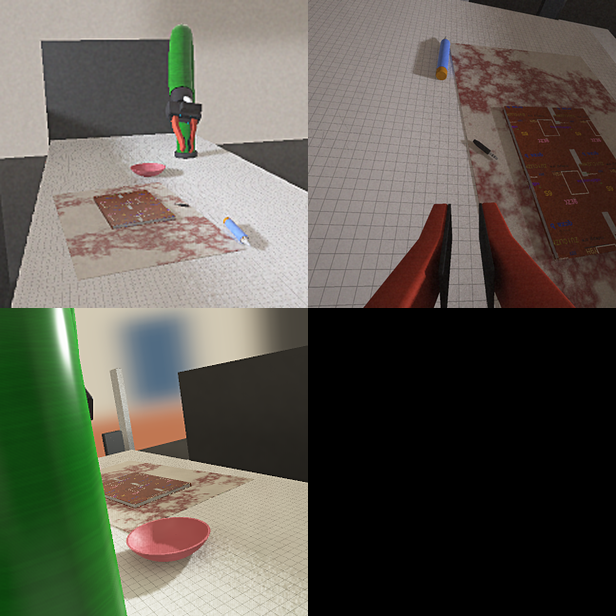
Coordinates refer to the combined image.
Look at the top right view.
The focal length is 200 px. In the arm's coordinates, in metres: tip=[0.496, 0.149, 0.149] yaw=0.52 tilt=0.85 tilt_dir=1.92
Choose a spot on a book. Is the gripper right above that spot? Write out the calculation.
Book: pixel (567, 178)
Where the gripper would land if lowered vertically: (442, 254)
Error right in the picture ≈ 0.159 m
Error up in the picture ≈ 0.090 m
Picture right, in the arm's axes = (cos(yaw), sin(yaw)) = (cos(0.52), sin(0.52)) = (0.868, 0.497)
Picture up, in the arm's axes = (-sin(yaw), cos(yaw)) = (-0.497, 0.868)
Move = error right · picture right + error up · picture up = 0.159 · (0.868, 0.497) + 0.090 · (-0.497, 0.868) = (0.093, 0.157) m
Goal = tip + move = (0.496, 0.149) + (0.093, 0.157) = (0.589, 0.306) m
Length of the move = √(0.093² + 0.157²) = 0.182 m
Lined up (within 0.02 m)? 0.182 ≥ 0.02, so no
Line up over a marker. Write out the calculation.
Marker: pixel (443, 59)
Where the gripper would land if lowered vertically: (442, 254)
Error right in the picture ≈ -0.013 m
Error up in the picture ≈ 0.300 m
Picture right, in the arm's axes = (cos(yaw), sin(yaw)) = (cos(0.52), sin(0.52)) = (0.868, 0.497)
Picture up, in the arm's axes = (-sin(yaw), cos(yaw)) = (-0.497, 0.868)
Move = error right · picture right + error up · picture up = -0.013 · (0.868, 0.497) + 0.300 · (-0.497, 0.868) = (-0.160, 0.254) m
Goal = tip + move = (0.496, 0.149) + (-0.160, 0.254) = (0.336, 0.403) m
Length of the move = √((-0.160)² + 0.254²) = 0.300 m
Lined up to begin with (within 0.02 m)? 0.300 ≥ 0.02, so no
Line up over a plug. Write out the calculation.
Plug: pixel (484, 148)
Where the gripper would land if lowered vertically: (442, 254)
Error right in the picture ≈ 0.050 m
Error up in the picture ≈ 0.127 m
Picture right, in the arm's axes = (cos(yaw), sin(yaw)) = (cos(0.52), sin(0.52)) = (0.868, 0.497)
Picture up, in the arm's axes = (-sin(yaw), cos(yaw)) = (-0.497, 0.868)
Move = error right · picture right + error up · picture up = 0.050 · (0.868, 0.497) + 0.127 · (-0.497, 0.868) = (-0.020, 0.135) m
Goal = tip + move = (0.496, 0.149) + (-0.020, 0.135) = (0.476, 0.284) m
Length of the move = √((-0.020)² + 0.135²) = 0.136 m
Lined up to begin with (within 0.02 m)? 0.136 ≥ 0.02, so no
